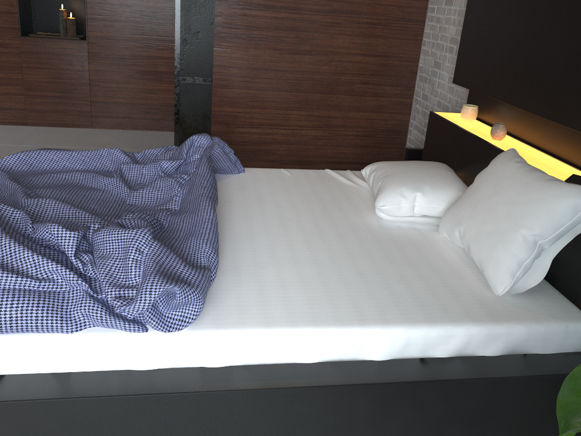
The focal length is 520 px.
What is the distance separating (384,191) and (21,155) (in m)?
1.56

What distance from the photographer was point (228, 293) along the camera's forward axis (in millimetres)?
1642

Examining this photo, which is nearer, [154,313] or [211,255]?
[154,313]

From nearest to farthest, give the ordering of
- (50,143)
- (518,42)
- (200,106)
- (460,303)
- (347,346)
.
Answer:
(347,346) → (460,303) → (518,42) → (200,106) → (50,143)

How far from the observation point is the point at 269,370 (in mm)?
1493

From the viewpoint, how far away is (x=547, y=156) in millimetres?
2207

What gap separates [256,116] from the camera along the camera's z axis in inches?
147

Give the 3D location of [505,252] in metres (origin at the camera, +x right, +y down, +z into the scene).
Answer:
(0.71, 0.11, 1.73)

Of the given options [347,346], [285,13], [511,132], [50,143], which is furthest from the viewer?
[50,143]

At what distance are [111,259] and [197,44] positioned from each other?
8.14ft

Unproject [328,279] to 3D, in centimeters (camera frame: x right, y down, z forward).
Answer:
(13, 21, 177)

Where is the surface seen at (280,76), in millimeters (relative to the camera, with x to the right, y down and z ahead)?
(-70, -1015, 3648)

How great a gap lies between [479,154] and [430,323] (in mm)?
1129

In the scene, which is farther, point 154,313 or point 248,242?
point 248,242

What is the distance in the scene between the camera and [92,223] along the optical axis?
1.78m

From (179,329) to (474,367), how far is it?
2.86ft

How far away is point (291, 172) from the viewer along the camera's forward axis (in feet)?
9.05

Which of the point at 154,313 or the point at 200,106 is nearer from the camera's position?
the point at 154,313

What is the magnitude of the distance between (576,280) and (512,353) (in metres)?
0.39

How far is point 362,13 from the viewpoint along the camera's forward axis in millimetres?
3551

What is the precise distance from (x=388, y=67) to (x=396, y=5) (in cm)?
43

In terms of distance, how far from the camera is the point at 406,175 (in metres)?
2.31

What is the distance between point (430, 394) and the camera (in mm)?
1526
